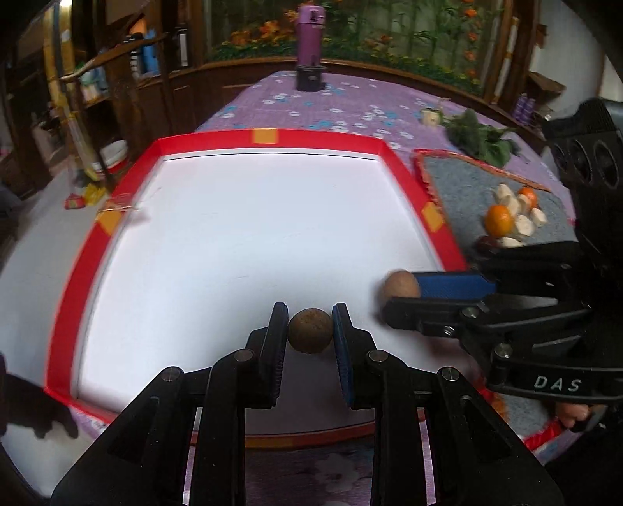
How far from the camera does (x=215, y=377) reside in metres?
0.07

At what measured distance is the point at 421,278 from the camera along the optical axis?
0.13 meters

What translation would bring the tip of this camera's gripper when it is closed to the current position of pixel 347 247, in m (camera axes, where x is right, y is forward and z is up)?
(0.028, 0.039, 0.040)

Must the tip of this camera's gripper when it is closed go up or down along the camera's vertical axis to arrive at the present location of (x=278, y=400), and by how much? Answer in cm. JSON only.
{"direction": "down", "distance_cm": 3.9}

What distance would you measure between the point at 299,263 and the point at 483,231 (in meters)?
0.19

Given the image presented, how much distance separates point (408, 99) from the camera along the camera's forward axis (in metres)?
0.50

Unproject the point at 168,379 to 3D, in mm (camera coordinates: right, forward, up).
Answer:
(-47, 62, -42)

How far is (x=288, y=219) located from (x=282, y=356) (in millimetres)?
112

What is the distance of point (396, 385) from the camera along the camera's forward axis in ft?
0.21

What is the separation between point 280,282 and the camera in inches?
5.79

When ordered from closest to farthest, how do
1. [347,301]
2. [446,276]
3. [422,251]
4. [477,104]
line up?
[446,276] < [347,301] < [422,251] < [477,104]

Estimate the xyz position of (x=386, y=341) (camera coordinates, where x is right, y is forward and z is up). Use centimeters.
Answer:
(4.6, 12.8, -5.0)

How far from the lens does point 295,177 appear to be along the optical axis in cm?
21.6

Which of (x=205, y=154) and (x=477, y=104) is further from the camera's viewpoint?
(x=477, y=104)

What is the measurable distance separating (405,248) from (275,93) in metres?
0.45

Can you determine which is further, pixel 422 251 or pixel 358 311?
pixel 422 251

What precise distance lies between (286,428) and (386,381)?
0.06m

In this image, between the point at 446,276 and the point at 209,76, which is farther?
the point at 209,76

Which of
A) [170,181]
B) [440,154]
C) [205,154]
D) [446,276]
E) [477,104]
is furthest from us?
[477,104]

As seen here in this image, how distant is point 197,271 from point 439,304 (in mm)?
141

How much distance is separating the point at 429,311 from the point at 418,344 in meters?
0.04

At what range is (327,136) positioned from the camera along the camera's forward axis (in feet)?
0.80

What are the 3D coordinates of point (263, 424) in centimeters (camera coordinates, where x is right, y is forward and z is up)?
(-2.2, 9.6, -8.4)

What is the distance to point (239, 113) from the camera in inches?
13.20

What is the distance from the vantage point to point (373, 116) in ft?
1.21

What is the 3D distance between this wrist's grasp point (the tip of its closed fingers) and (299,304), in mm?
11

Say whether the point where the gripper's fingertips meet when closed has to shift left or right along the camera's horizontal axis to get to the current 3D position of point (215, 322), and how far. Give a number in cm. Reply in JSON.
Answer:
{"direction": "left", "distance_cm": 5.3}
